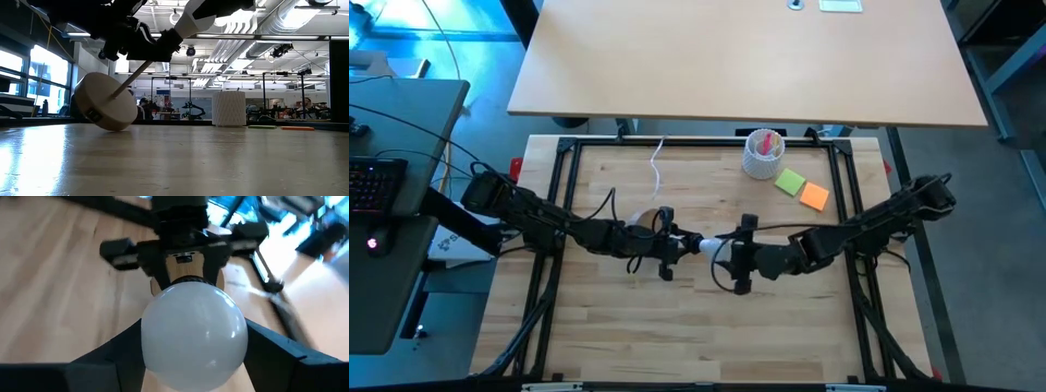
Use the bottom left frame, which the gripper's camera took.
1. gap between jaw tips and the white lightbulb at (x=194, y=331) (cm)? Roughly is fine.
3 centimetres
